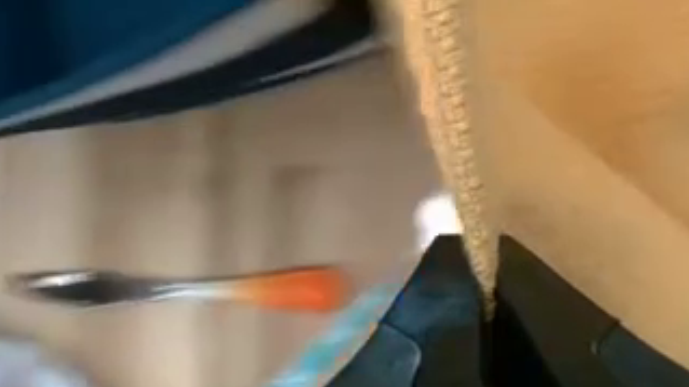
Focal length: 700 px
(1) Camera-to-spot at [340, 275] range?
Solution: Roughly 13.6 inches.
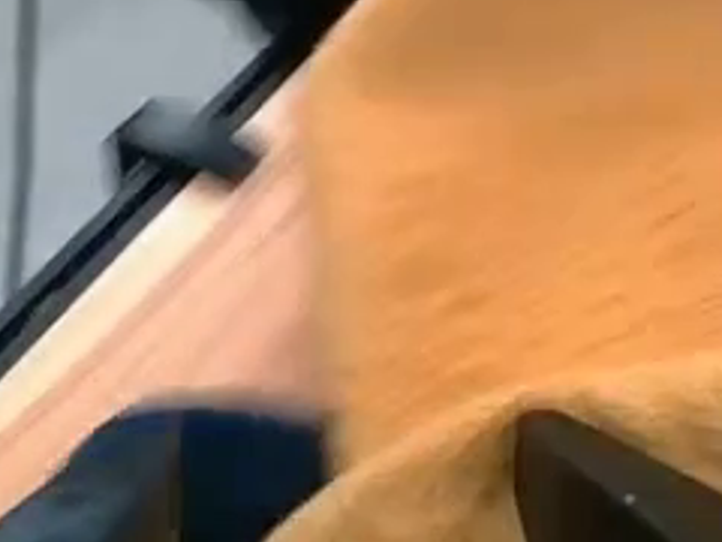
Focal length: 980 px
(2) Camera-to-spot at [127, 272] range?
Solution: Roughly 12.6 inches.
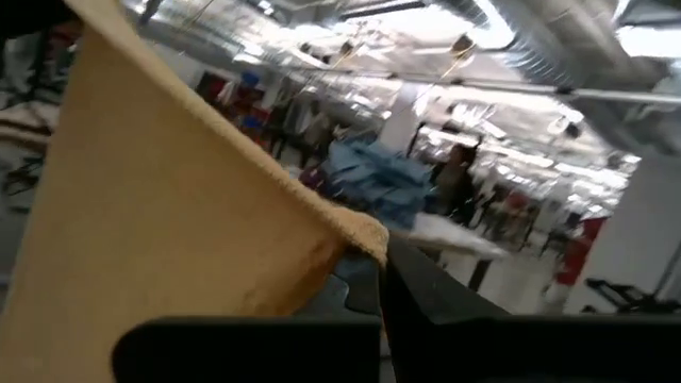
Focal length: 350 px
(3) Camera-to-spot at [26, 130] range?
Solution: Roughly 64.7 inches.
